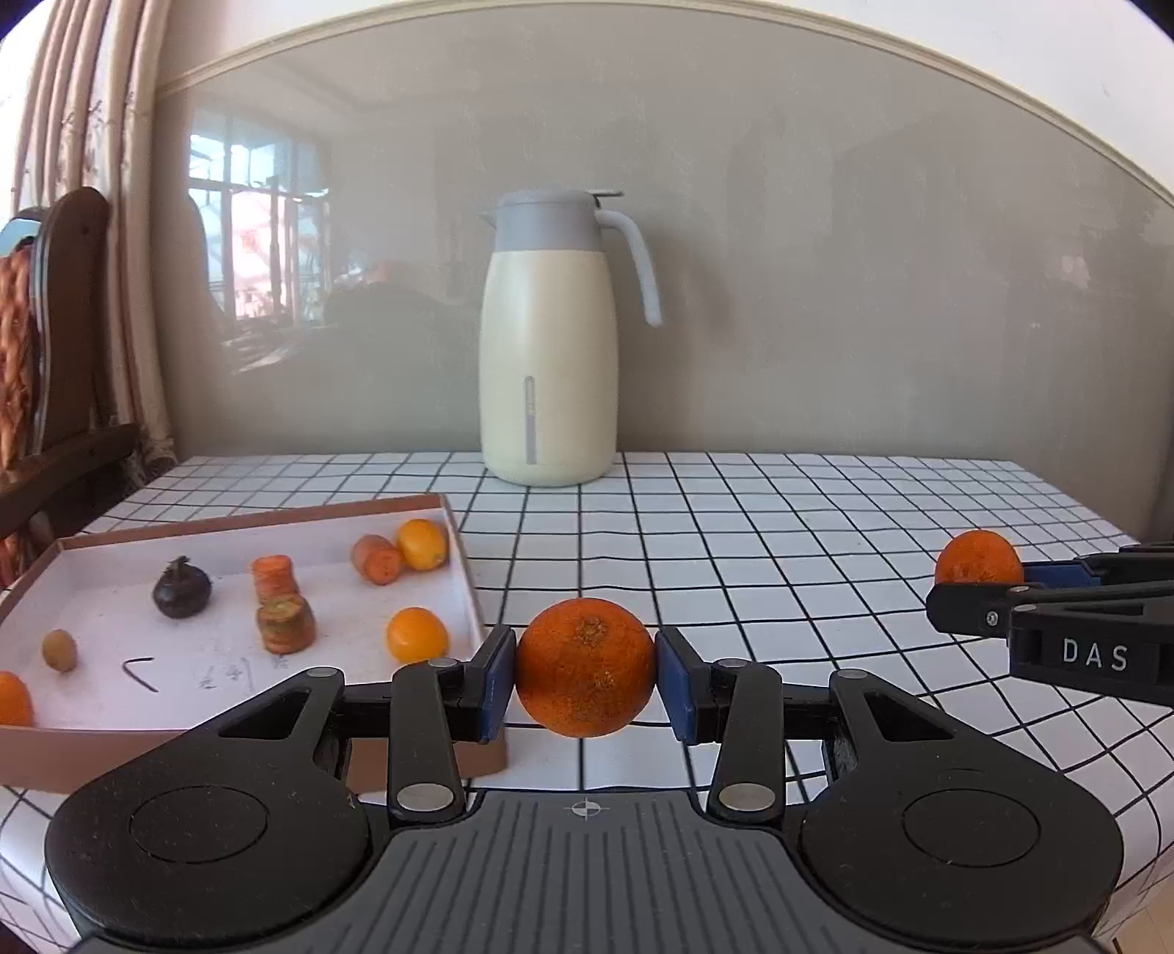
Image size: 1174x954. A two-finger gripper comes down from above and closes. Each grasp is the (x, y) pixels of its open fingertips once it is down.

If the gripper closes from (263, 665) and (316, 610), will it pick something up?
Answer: Yes

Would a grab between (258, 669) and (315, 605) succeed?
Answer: Yes

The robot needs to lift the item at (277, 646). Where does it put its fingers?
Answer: [[247, 648], [333, 622]]

